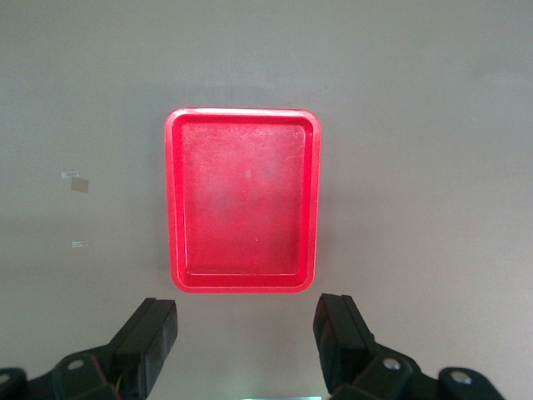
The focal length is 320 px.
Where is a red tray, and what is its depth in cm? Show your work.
Pixel: (241, 200)
Opposite edges: (242, 109), (242, 292)
Apparent span = 292 - 109 = 183 px
True span ≈ 32.9 cm
Distance from the camera = focal length × true span / apparent span = 320 × 32.9 / 183 = 57.5 cm
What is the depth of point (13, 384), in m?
0.152
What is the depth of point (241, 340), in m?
0.650
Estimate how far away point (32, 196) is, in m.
0.580
